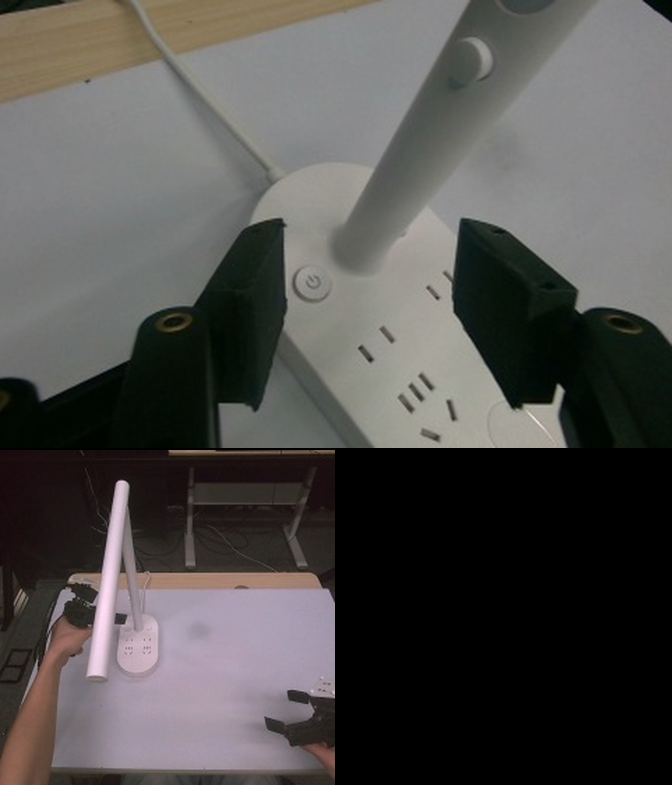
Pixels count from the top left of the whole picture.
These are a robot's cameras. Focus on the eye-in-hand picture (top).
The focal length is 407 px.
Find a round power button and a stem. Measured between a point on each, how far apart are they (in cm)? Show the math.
Round power button: at (312, 280), depth ≈ 17.0 cm
Stem: at (424, 131), depth ≈ 10.8 cm
Difference across the image ≈ 5.9 cm
Depth difference = 17.0 - 10.8 = 6.2 cm
Straight-line distance = sqrt(difference across the image^2 + depth difference^2) = sqrt(5.9^2 + 6.2^2) = 8.6 cm
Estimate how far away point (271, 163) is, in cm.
21.3
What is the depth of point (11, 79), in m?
0.242
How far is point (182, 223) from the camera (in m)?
0.202
